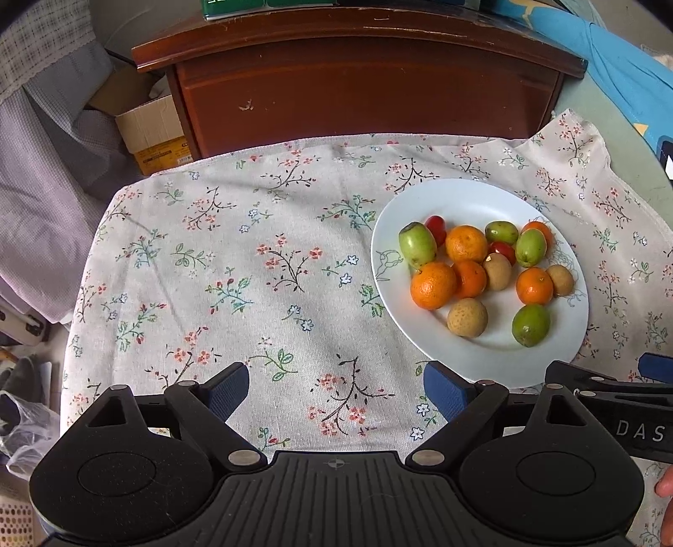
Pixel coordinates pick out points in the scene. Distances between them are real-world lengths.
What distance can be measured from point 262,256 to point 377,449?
0.563ft

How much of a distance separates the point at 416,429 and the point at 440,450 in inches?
5.16

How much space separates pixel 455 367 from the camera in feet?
0.624

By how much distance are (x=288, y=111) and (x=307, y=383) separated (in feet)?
0.842

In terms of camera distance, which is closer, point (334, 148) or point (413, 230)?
point (413, 230)

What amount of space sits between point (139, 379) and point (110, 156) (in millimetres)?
375

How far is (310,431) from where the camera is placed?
18.3 centimetres

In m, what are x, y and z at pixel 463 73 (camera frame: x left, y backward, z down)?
(-0.132, -0.253, -0.229)

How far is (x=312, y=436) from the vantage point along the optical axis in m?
0.182

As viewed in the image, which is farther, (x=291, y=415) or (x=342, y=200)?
(x=342, y=200)

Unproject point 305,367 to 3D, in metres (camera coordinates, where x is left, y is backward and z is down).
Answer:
(0.022, -0.204, 0.051)

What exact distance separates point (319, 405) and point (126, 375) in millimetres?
150

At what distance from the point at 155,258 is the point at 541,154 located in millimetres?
471

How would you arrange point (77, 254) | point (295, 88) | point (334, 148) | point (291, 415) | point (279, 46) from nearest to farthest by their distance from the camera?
1. point (291, 415)
2. point (279, 46)
3. point (295, 88)
4. point (334, 148)
5. point (77, 254)

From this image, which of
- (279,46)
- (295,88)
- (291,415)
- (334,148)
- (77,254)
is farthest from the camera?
(77,254)

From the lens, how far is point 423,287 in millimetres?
201

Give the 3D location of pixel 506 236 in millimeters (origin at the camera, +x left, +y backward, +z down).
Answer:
(-144, -238, -46)

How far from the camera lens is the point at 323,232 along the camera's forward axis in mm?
260

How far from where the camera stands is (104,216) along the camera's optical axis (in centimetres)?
27.8

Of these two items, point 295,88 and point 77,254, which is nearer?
point 295,88

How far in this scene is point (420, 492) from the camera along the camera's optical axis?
0.049 meters

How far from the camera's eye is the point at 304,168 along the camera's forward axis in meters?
0.299

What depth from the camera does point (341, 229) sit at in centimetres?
26.0
